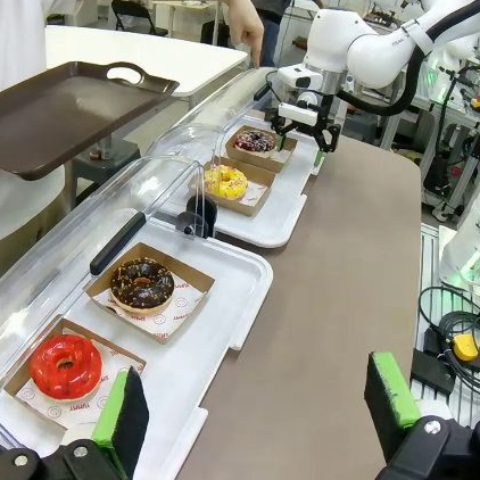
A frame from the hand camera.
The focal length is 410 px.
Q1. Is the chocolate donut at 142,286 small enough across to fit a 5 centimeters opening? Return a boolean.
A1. False

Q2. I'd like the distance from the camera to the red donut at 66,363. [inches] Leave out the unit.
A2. 18.6

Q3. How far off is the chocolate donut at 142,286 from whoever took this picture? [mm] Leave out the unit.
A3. 579

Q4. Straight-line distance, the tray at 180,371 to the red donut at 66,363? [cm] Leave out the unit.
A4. 14.6

